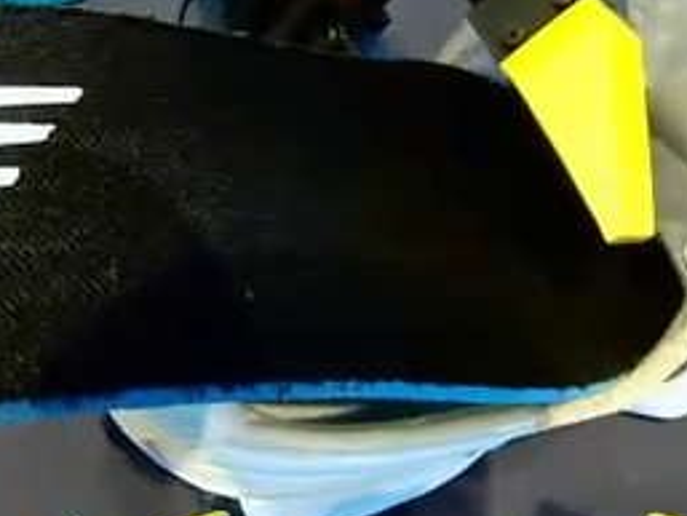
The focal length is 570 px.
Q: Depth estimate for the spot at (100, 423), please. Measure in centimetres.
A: From the viewpoint of this photo, the spot at (100, 423) is 19.6 cm away.
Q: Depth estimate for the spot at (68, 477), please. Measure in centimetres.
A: From the viewpoint of this photo, the spot at (68, 477) is 18.8 cm away.
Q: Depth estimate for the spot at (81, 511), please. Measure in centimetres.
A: From the viewpoint of this photo, the spot at (81, 511) is 18.1 cm away.
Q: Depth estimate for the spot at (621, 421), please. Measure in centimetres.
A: From the viewpoint of this photo, the spot at (621, 421) is 18.4 cm away.
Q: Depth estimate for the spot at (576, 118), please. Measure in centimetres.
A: From the viewpoint of this photo, the spot at (576, 118) is 8.2 cm away.
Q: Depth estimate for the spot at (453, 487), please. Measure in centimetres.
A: From the viewpoint of this photo, the spot at (453, 487) is 17.8 cm away.
